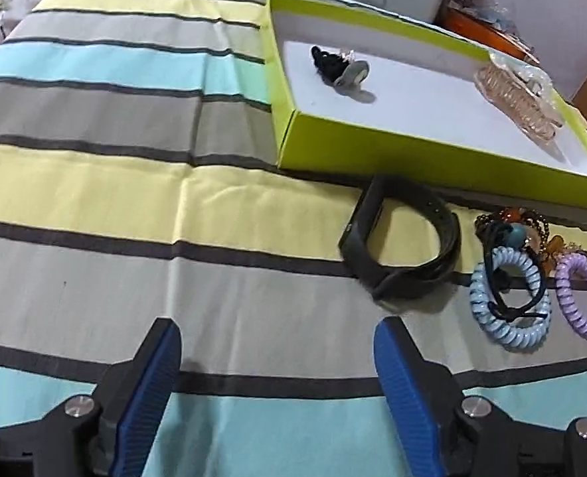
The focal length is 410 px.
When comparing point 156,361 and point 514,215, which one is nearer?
point 156,361

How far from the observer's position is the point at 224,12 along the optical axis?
0.286m

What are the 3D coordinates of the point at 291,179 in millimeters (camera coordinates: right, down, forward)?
(-1, -28, 193)

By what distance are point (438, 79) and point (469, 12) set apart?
43.09 inches

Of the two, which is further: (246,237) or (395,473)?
(246,237)

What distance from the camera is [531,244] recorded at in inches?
7.66

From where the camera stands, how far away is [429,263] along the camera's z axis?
16.5 centimetres

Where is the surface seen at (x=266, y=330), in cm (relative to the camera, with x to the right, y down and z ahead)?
(-1.0, 3.4, 14.6)

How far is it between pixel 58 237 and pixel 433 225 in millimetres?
175

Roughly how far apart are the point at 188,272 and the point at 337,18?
8.99 inches

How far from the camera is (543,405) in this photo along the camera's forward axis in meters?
0.155

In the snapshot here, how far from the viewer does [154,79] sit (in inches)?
8.44

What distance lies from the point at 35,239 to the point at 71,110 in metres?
0.082

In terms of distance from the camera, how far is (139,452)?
0.247 feet

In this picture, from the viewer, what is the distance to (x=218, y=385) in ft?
0.426

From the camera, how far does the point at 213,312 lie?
0.475ft

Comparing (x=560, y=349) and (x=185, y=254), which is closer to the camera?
(x=185, y=254)
